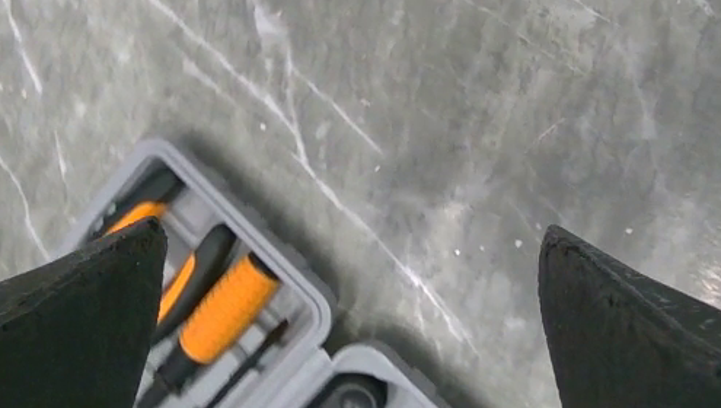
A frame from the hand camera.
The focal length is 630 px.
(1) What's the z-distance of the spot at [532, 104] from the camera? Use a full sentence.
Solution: The distance between the lens and the spot at [532, 104] is 25.7 centimeters.
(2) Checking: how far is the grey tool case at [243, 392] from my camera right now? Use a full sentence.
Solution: The estimated depth of the grey tool case at [243, 392] from the camera is 28.8 centimeters.
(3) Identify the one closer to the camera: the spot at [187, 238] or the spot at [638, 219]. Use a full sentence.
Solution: Of the spot at [187, 238] and the spot at [638, 219], the camera is closer to the spot at [638, 219].
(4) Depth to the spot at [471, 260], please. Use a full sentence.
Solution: The spot at [471, 260] has a depth from the camera of 27.2 centimeters.
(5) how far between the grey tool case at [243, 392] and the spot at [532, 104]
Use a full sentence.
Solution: As the crow flies, the grey tool case at [243, 392] to the spot at [532, 104] is 17.8 centimeters.
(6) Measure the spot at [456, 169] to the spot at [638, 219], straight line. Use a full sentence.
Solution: The actual distance between the spot at [456, 169] and the spot at [638, 219] is close to 7.6 centimeters.
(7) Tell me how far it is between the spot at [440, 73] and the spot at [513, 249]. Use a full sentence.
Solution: The spot at [513, 249] lies at a distance from the spot at [440, 73] of about 8.1 centimeters.
